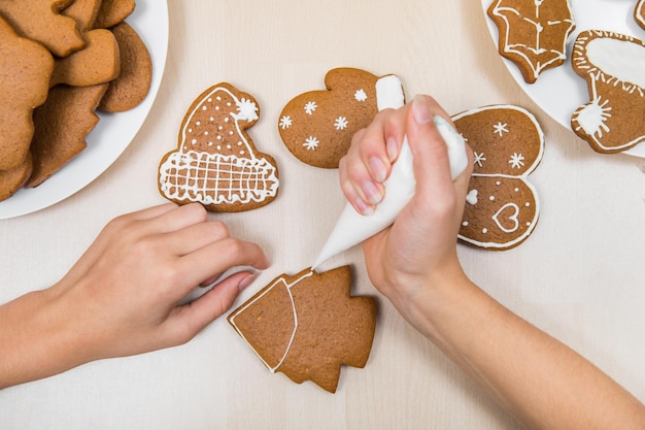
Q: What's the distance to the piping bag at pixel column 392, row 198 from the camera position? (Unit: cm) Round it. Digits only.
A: 49
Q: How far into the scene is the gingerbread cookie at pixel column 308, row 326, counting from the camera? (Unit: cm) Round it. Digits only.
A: 55
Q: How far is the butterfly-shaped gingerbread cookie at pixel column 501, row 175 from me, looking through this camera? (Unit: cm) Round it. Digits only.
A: 56
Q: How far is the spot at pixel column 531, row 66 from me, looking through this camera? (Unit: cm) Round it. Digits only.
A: 54
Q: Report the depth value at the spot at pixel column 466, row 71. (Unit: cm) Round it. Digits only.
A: 57
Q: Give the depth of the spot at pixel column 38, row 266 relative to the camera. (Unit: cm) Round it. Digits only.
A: 56
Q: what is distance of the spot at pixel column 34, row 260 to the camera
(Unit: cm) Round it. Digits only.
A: 56
